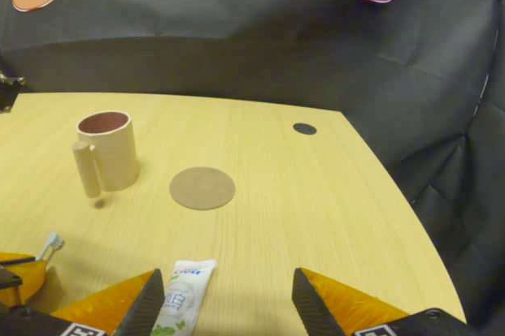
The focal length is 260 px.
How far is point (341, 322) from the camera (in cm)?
8.1
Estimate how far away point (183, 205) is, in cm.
33.1
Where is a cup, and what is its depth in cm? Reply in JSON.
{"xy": [103, 150], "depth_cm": 29.9}
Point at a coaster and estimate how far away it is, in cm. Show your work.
Position in the image: (201, 187)
Endpoints: (169, 188), (234, 188)
Size in the image = 234 − 169 = 65 px
Actual size ≈ 9.2 cm
Distance = focal length × actual size ÷ size in the image = 260 × 9.2 ÷ 65 = 36.8 cm
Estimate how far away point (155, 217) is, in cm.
30.9
